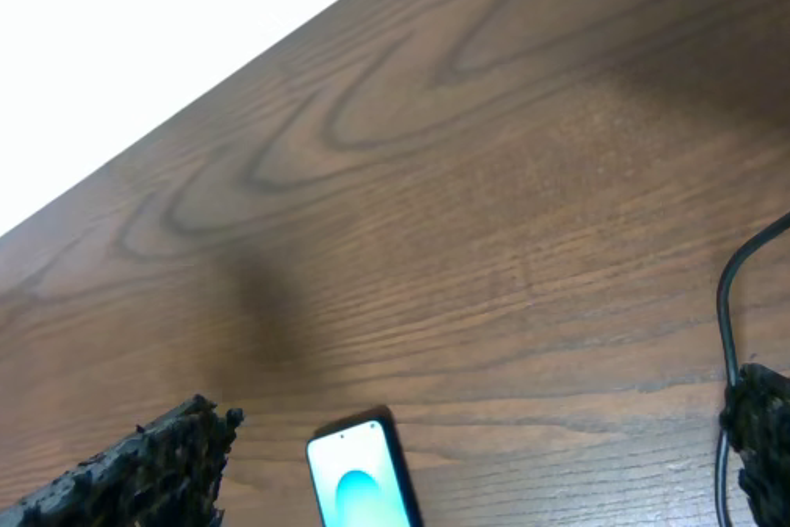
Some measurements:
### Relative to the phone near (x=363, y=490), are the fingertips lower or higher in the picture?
In the picture, the fingertips appear higher than the phone near (x=363, y=490).

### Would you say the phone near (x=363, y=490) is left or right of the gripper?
Left, no doubt.

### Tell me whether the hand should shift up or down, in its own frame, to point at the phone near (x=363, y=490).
It's down.

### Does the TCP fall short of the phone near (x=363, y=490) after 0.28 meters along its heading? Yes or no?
No

